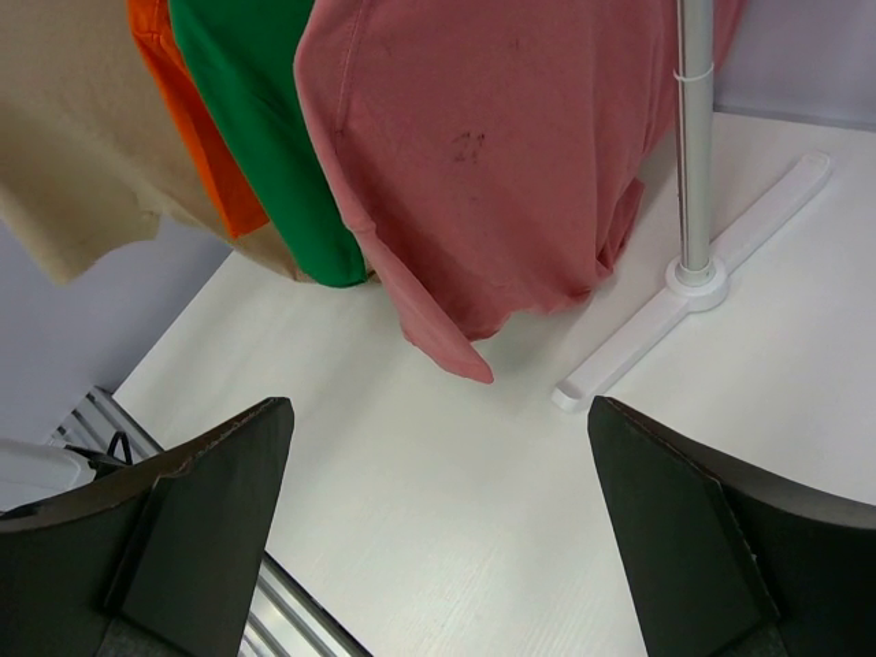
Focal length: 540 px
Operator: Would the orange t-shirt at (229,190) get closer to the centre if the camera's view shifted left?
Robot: yes
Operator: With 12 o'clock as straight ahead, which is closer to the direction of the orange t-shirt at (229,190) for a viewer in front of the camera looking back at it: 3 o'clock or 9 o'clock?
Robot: 3 o'clock
